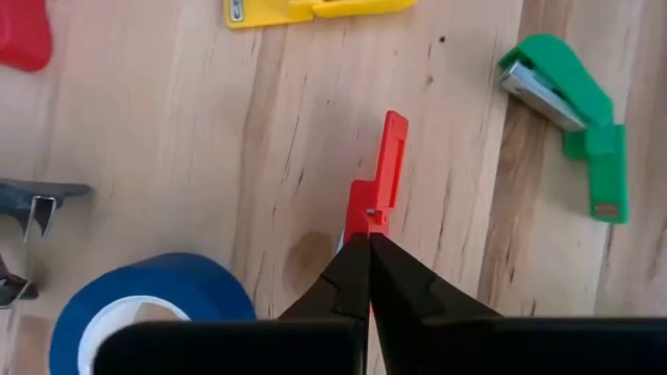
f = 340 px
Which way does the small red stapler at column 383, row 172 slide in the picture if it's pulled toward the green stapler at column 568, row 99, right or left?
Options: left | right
right
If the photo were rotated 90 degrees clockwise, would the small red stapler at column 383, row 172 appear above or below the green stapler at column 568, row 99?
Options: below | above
above
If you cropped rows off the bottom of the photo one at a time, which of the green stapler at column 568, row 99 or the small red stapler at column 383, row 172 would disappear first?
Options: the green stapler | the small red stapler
the small red stapler
